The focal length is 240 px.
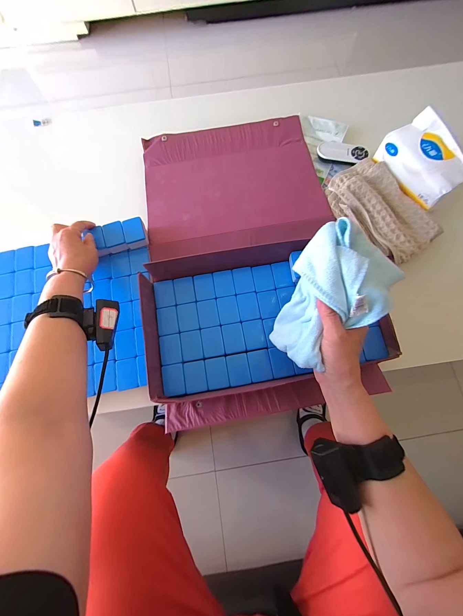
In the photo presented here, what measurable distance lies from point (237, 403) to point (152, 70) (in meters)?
1.93

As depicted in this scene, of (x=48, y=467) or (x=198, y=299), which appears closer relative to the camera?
(x=48, y=467)

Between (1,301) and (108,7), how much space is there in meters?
1.65

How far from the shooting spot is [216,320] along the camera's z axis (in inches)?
16.44

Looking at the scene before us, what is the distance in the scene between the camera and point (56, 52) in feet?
4.23

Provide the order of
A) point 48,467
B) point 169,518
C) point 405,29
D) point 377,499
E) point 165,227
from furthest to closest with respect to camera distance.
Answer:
point 405,29 > point 165,227 > point 169,518 > point 377,499 > point 48,467

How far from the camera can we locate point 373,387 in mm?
409

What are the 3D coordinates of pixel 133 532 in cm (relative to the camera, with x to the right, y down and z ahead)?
(-12.3, 28.4, 30.3)

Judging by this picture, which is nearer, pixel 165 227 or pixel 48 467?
pixel 48 467

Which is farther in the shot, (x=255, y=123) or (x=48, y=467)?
(x=255, y=123)

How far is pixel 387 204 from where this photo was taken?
48.7 centimetres

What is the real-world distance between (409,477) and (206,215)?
492 millimetres

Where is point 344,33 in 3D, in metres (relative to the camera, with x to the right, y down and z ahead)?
(0.679, -1.660, 1.450)

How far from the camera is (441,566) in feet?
0.74

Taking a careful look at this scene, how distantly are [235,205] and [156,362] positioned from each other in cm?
33.4

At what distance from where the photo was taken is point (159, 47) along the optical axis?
134.8cm

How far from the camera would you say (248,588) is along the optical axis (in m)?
0.53

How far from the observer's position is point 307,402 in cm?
37.9

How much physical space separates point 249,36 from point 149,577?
2.12 m

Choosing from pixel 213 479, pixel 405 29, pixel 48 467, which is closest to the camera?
pixel 48 467

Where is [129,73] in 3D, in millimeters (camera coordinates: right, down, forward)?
(-601, -1383, 1417)

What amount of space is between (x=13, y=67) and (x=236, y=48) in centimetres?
120.5

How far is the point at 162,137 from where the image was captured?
55.2cm
